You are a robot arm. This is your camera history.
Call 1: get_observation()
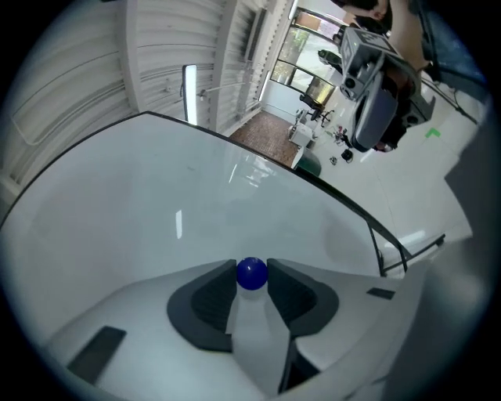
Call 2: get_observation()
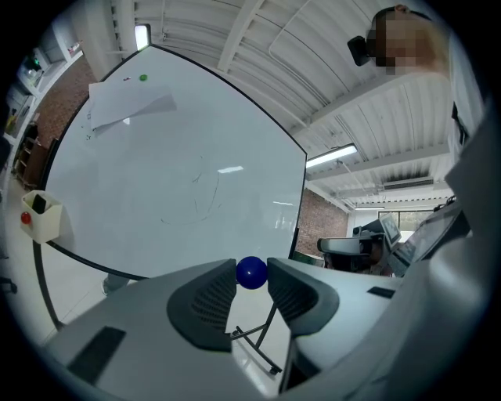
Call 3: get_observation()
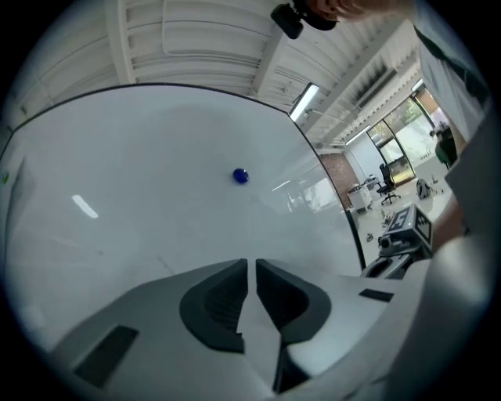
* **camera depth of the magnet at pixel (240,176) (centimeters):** 22.5
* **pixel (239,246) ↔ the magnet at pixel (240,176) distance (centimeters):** 12.7
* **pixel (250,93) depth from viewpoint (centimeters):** 153.2
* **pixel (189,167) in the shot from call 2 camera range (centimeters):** 40.1
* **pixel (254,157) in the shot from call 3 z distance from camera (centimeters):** 28.1
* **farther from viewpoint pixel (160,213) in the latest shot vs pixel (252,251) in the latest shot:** pixel (252,251) in the latest shot
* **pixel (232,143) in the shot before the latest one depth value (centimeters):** 50.6
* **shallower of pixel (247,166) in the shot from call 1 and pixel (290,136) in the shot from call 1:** pixel (247,166) in the shot from call 1
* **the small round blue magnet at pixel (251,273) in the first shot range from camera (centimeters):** 10.4
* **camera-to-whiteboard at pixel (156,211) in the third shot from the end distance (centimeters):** 14.8
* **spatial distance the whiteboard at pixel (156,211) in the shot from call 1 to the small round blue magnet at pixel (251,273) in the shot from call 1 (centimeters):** 15.7
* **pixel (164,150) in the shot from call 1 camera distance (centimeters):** 22.6
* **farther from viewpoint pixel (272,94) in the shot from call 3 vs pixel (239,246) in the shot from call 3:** pixel (272,94) in the shot from call 3
